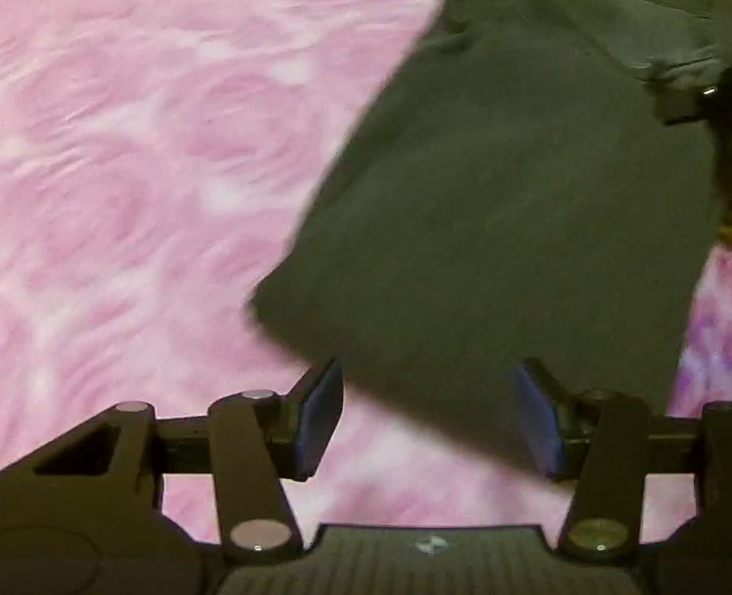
Q1. Is it more than 60 cm from the camera to the spot near column 542, row 168? (yes/no)
A1. No.

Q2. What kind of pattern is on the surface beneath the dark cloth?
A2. Pink and white floral swirls

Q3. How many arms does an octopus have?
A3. An octopus has eight arms.

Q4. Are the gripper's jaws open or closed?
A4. Open

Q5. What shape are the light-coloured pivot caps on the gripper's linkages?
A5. Round

